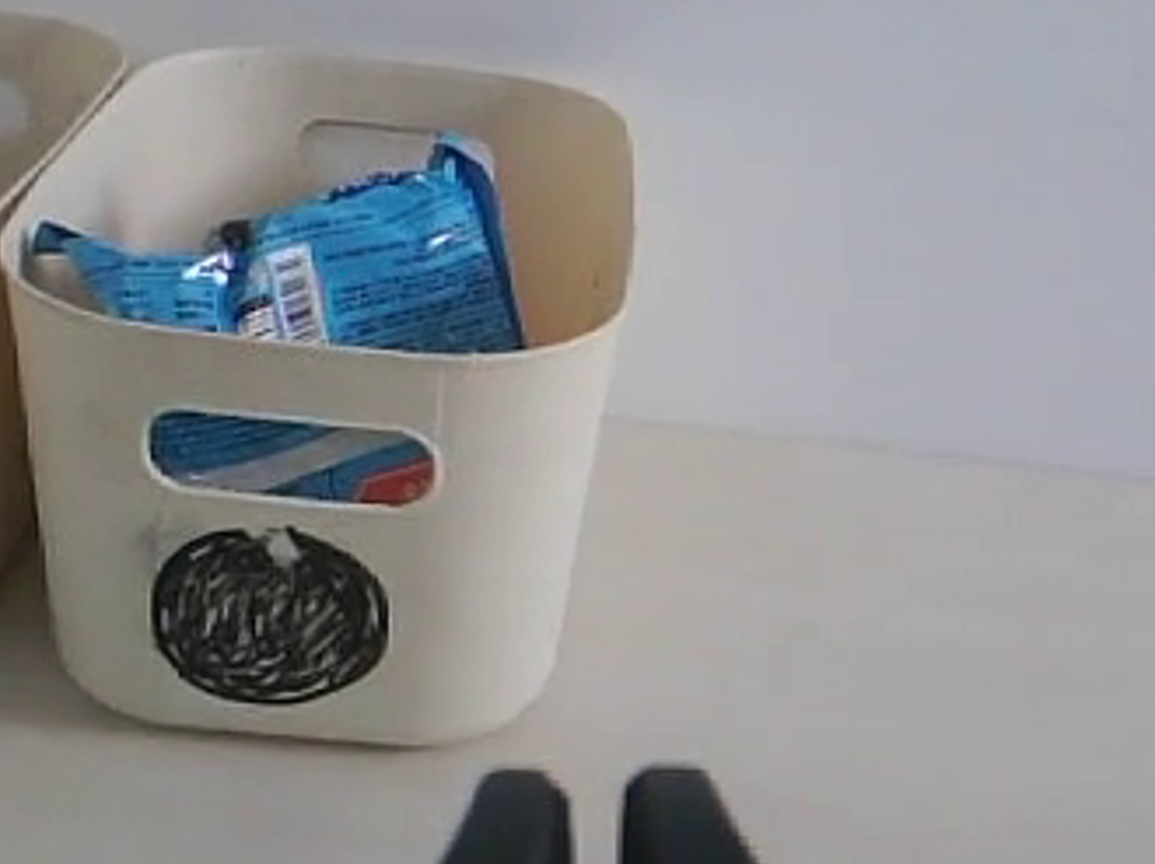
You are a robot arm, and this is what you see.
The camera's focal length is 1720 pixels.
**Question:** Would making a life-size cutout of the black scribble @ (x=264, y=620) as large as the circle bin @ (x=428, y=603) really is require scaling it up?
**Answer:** Yes

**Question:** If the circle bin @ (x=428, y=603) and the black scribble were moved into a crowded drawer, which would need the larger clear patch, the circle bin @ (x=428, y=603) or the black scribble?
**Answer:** The circle bin

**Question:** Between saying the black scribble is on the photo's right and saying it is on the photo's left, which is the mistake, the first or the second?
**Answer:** The first

